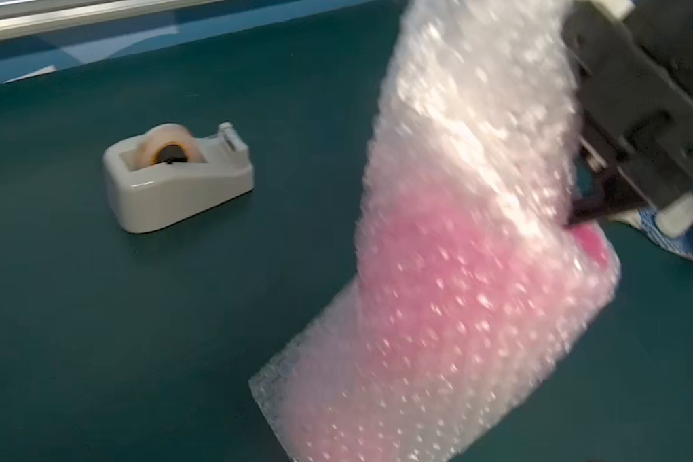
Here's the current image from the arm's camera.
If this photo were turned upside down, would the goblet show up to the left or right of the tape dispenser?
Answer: left
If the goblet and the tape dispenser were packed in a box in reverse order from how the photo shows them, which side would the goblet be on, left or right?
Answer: left
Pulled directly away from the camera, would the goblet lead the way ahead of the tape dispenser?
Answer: no
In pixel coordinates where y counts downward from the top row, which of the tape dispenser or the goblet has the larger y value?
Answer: the goblet
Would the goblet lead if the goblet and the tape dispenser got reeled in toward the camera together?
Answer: yes
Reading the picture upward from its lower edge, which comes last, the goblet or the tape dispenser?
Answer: the tape dispenser
